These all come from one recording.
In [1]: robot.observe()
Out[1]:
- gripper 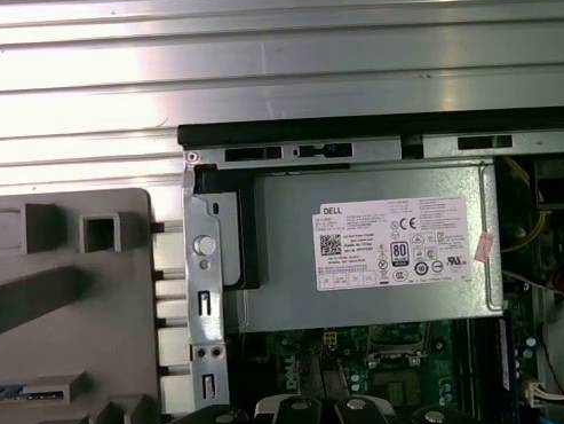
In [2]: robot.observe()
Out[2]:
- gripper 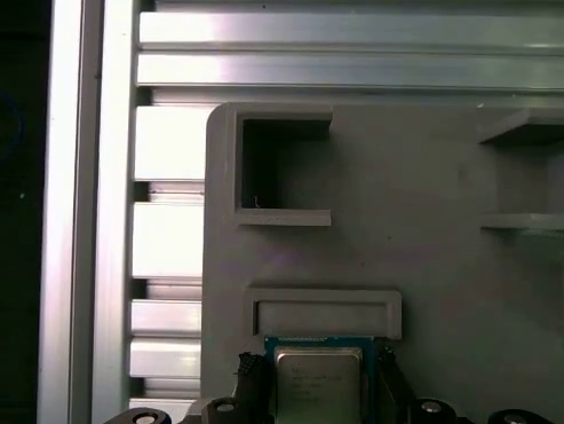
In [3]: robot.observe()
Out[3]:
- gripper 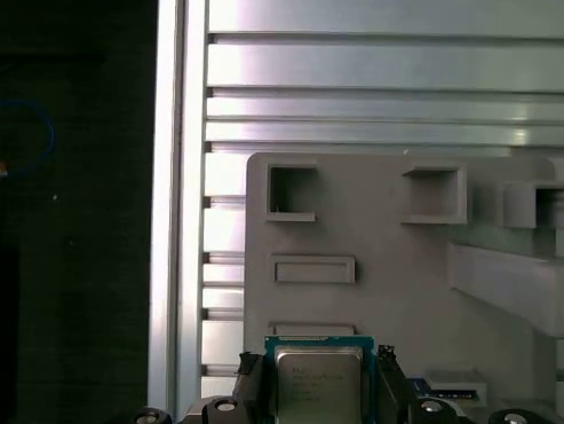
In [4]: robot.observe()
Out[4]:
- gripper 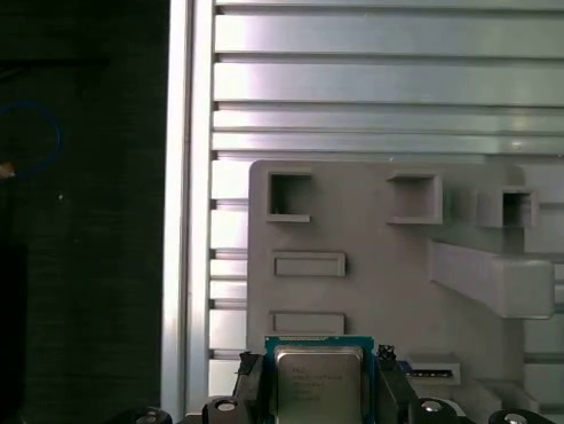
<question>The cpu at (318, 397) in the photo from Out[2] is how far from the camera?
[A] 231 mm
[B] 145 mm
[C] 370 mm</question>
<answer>[B] 145 mm</answer>
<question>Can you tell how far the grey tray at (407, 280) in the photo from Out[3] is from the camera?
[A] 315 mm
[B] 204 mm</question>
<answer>[A] 315 mm</answer>
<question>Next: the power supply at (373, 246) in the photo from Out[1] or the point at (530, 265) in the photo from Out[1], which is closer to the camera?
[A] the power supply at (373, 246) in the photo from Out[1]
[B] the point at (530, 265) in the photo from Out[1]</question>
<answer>[A] the power supply at (373, 246) in the photo from Out[1]</answer>
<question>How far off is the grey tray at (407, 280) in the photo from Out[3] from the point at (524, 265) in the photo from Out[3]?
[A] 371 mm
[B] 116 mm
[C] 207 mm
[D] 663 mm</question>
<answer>[B] 116 mm</answer>
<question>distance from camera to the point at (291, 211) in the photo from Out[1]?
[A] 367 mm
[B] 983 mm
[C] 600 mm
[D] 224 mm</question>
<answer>[D] 224 mm</answer>
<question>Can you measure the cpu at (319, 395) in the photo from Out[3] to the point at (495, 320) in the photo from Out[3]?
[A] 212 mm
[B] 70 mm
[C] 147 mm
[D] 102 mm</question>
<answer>[A] 212 mm</answer>
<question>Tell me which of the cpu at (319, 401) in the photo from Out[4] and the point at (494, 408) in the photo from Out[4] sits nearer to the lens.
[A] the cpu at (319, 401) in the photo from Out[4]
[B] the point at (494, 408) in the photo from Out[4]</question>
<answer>[A] the cpu at (319, 401) in the photo from Out[4]</answer>
